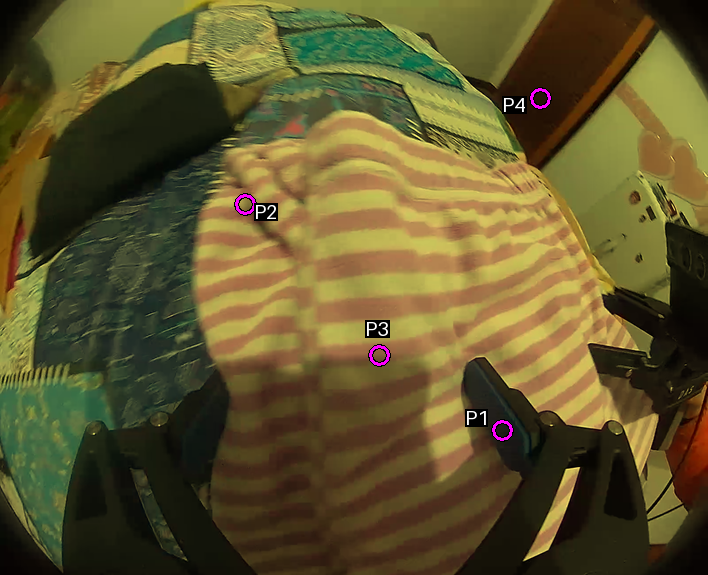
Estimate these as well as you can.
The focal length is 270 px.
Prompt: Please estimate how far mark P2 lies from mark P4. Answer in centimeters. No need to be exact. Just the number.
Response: 235

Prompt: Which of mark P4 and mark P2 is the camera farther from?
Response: mark P4

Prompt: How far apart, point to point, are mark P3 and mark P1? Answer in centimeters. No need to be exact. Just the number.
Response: 5

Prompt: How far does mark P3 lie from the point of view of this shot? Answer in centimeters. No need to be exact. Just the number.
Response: 9

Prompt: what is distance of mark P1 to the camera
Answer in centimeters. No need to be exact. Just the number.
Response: 7

